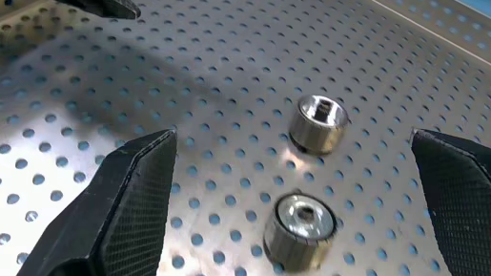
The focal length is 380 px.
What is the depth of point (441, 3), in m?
0.369
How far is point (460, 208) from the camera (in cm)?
8.0
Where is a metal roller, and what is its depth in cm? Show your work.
Pixel: (300, 229)
Edge pixels: (283, 265), (315, 198)
Size in pixels = √((315 - 283)² + (265 - 198)²) = 74 px
Actual size ≈ 4.0 cm
Depth = focal length × actual size / size in pixels = 380 × 4.0 / 74 = 20.5 cm
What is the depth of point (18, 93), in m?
0.242
